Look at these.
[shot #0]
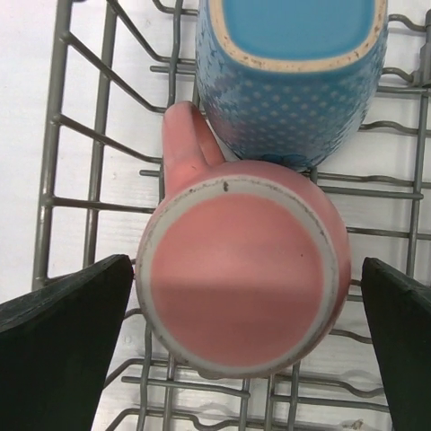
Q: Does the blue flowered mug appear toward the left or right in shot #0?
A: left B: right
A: B
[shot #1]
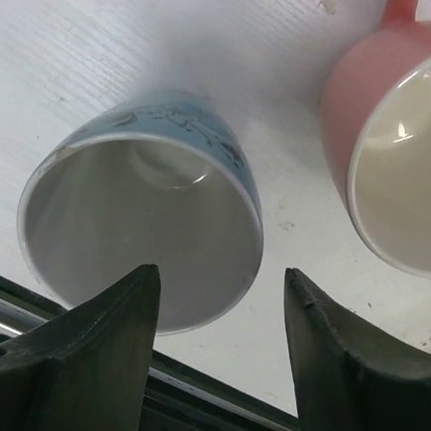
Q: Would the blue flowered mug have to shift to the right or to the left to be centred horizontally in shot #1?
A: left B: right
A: B
